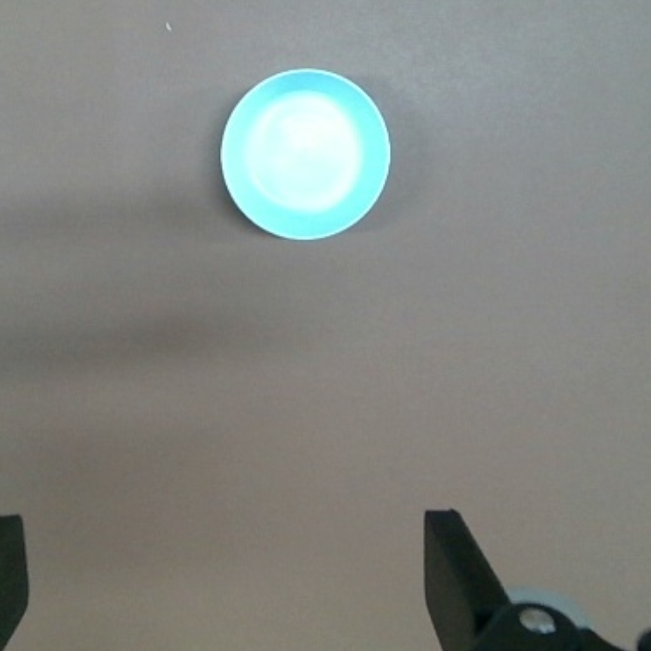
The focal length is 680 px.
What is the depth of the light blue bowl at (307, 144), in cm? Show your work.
Actual size ≈ 12.1 cm
Edge pixels: (305, 70), (305, 238)
Apparent size = 238 − 70 = 168 px
Depth = focal length × actual size ÷ apparent size = 680 × 12.1 ÷ 168 = 49.0 cm
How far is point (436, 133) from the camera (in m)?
0.518
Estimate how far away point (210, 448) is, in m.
0.575
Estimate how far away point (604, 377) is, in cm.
55.5
